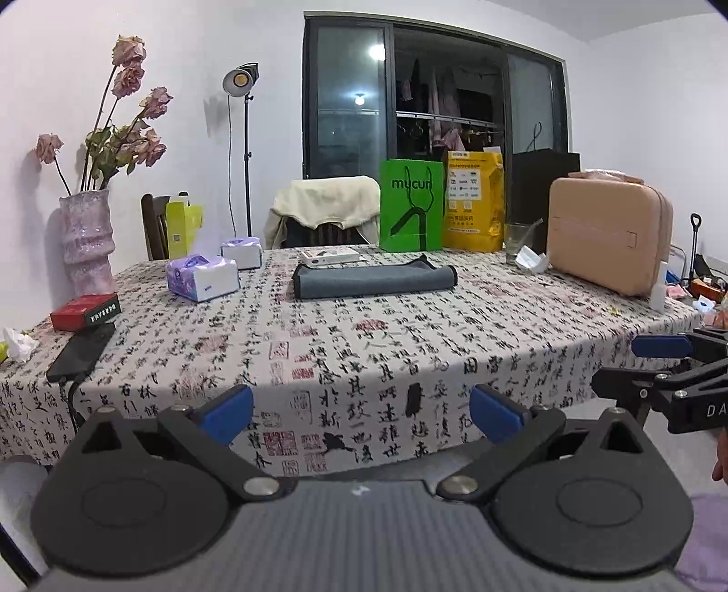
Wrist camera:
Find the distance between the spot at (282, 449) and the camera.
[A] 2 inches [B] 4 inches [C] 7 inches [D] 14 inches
D
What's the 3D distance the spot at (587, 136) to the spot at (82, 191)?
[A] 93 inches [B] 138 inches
B
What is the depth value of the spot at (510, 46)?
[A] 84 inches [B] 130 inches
A
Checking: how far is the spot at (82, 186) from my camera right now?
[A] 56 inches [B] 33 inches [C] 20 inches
C
